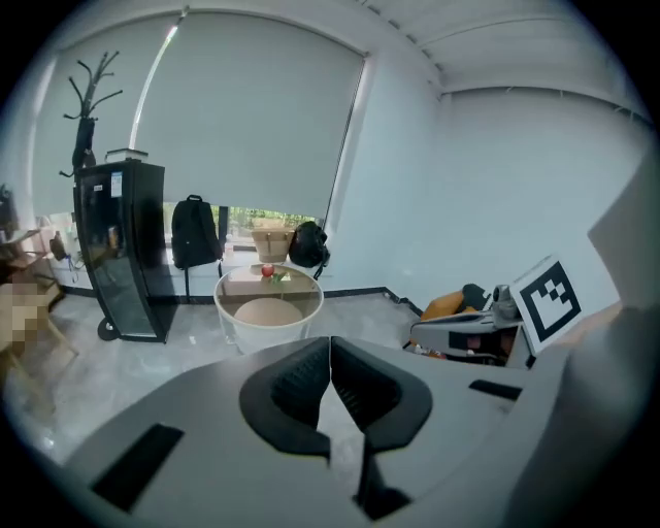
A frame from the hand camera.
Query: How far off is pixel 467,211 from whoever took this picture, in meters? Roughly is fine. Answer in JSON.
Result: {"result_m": 1.29}
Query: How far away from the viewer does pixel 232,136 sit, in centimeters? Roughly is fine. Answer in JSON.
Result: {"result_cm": 89}
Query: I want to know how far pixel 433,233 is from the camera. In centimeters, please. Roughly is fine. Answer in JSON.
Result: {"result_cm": 162}
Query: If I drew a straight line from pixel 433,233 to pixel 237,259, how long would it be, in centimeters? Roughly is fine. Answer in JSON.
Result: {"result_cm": 204}
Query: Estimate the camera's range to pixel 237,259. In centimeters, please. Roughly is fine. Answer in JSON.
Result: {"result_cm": 120}
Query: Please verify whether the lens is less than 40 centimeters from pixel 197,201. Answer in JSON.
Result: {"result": false}
